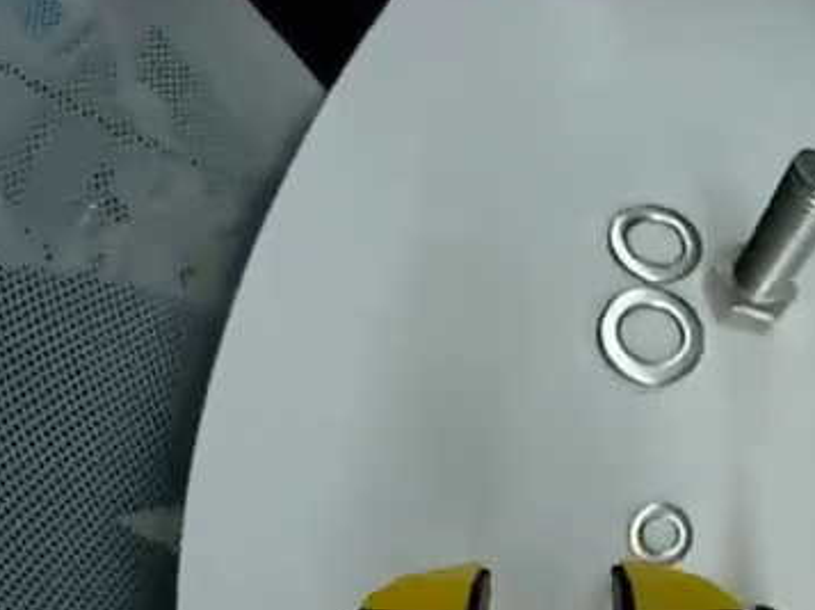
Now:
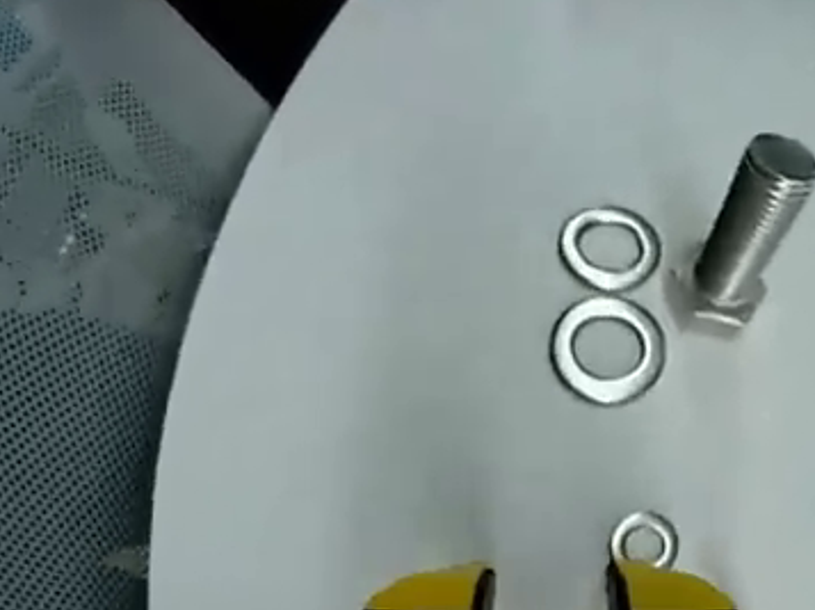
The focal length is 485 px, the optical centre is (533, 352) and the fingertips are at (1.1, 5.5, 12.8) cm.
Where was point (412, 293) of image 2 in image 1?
[463, 276]
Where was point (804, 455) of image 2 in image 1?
out of view
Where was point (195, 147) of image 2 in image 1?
[245, 122]
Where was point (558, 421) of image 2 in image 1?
[599, 403]
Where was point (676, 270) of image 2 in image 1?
[717, 267]
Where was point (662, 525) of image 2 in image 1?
[678, 516]
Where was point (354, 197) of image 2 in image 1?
[409, 182]
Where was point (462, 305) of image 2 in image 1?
[512, 288]
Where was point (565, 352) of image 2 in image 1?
[610, 336]
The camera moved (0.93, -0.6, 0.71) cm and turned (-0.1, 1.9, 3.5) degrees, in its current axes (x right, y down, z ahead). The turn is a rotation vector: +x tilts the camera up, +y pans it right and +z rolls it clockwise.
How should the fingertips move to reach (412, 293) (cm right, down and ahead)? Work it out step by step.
Same point in image 1: (463, 276)
Lens distortion: too large to triangulate
Depth ≈ 16.2 cm
Right of the camera ≈ -4.2 cm
Down from the camera ≈ -2.0 cm
Offset = (right, down, depth) − fingertips = (-4.2, -2.0, 16.2) − (1.1, 5.5, 12.8) = (-5.3, -7.5, 3.4) cm
Would closing now pinch that exact spot? no
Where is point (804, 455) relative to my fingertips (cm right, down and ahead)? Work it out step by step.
Same point in image 1: out of view, so can't triangulate
Depth ≈ 13.4 cm
Right of the camera ≈ 8.6 cm
Down from the camera ≈ 3.3 cm
Offset = (right, down, depth) − fingertips = (8.6, 3.3, 13.4) − (1.1, 5.5, 12.8) = (7.5, -2.2, 0.6) cm
Would closing now pinch that exact spot? no
